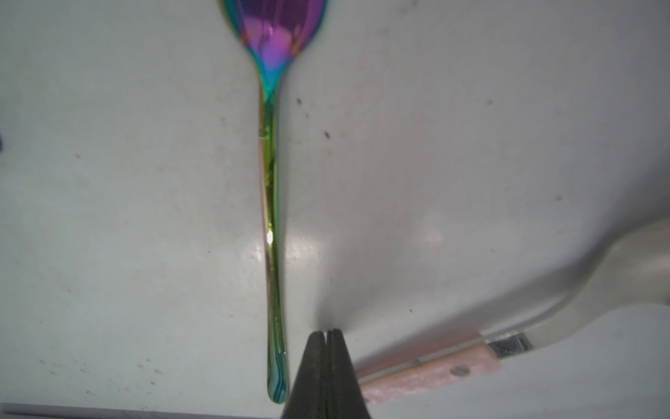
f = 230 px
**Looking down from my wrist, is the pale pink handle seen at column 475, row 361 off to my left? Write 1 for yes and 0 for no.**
0

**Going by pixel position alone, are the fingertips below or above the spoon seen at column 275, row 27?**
below

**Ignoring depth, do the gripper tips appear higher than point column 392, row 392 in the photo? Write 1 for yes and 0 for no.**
1

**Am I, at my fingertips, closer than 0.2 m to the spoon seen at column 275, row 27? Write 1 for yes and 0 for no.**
1

